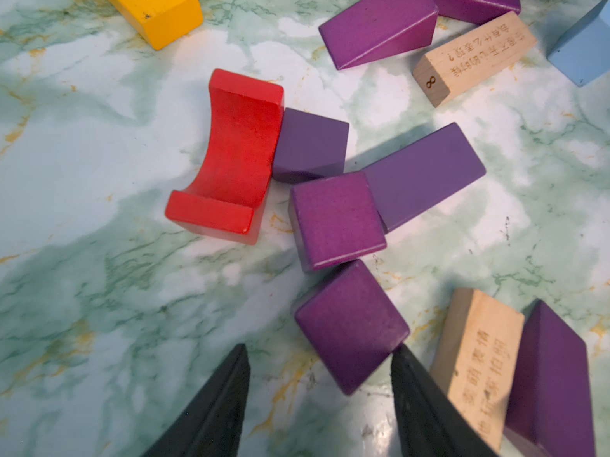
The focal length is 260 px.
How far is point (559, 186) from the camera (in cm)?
15.1
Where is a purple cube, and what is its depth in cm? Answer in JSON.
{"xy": [353, 325], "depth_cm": 9.1}
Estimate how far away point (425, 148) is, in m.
0.125
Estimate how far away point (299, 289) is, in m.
0.114
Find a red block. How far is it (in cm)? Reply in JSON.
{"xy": [218, 207], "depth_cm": 8.9}
